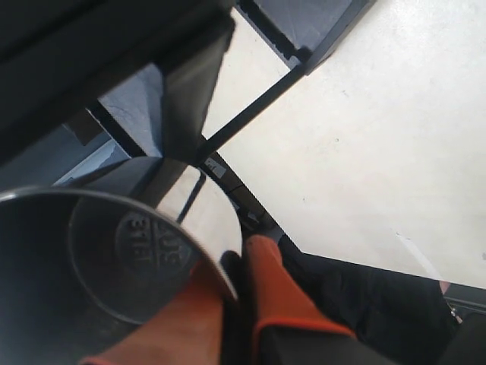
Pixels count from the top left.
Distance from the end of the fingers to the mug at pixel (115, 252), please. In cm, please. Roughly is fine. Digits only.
5

